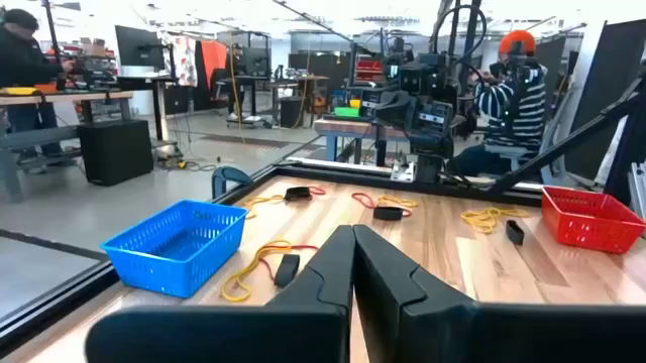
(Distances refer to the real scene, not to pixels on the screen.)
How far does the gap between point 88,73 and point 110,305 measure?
12.047 ft

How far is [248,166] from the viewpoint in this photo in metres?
3.776

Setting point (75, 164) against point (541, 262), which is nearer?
point (541, 262)

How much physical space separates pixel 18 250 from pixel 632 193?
9.458 ft

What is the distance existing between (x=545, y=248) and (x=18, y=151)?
4.412 m

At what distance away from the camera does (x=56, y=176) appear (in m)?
3.312

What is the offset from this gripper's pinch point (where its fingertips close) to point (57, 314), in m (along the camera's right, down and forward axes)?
(-0.282, 0.113, 0.218)

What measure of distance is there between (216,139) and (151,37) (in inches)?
69.94

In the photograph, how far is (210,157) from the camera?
13.489 feet

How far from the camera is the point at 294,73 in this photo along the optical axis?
16.390 ft

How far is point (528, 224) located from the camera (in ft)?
1.952

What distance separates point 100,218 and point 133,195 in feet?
1.630

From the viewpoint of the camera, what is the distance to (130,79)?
3.389 meters

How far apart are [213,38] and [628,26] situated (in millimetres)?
4664

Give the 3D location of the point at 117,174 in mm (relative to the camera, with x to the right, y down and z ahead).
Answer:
(-2028, -91, 3173)

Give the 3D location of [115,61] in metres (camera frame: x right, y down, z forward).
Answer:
(-2.169, -1.278, 3.353)

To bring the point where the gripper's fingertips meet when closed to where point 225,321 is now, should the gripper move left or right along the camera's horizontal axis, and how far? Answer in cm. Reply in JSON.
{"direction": "left", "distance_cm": 2.1}

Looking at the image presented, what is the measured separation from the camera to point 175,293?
36.0cm

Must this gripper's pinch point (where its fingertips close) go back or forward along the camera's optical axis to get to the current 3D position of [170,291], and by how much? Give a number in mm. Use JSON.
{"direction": "forward", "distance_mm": 251}

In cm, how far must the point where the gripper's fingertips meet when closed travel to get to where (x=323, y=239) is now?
41.2

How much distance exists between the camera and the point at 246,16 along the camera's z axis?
4637 millimetres

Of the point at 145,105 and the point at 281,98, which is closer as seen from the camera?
the point at 145,105

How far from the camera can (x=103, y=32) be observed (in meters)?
3.666

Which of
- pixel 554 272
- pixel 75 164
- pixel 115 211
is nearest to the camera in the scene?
pixel 554 272

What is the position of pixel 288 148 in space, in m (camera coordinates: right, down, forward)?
(-0.517, -0.499, 4.602)

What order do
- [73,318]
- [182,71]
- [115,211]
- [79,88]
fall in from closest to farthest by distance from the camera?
[73,318]
[115,211]
[79,88]
[182,71]
